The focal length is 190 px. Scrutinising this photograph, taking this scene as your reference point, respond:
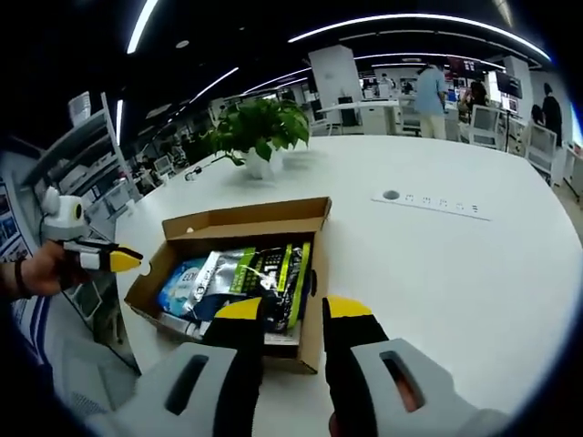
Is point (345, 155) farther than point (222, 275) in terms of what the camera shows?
Yes

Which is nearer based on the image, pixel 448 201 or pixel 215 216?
pixel 448 201

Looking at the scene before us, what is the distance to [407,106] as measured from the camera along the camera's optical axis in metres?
2.030

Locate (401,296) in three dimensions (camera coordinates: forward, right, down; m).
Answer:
(0.209, 0.144, 0.107)

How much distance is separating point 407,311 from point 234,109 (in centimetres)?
66.4

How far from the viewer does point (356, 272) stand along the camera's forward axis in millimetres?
264

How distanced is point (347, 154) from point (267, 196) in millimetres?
356

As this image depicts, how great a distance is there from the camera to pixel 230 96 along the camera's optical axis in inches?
196.90

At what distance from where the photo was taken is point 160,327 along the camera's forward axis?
0.193m

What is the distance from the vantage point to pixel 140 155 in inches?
164.20

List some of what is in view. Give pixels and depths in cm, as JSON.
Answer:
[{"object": "pouch", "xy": [264, 273], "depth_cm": 21.4}, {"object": "plant", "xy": [260, 132], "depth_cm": 54.6}, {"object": "box", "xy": [255, 218], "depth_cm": 41.9}, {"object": "socket strip", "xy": [437, 205], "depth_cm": 32.3}]

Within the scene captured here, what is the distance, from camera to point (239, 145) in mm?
567

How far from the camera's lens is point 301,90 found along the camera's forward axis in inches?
193.39

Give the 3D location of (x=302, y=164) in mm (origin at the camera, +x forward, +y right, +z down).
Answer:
(706, 40, -192)

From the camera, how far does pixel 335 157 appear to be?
690 mm

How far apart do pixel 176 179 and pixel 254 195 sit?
1.035 meters

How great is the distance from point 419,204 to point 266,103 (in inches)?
19.87

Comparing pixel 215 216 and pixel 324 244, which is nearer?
pixel 324 244
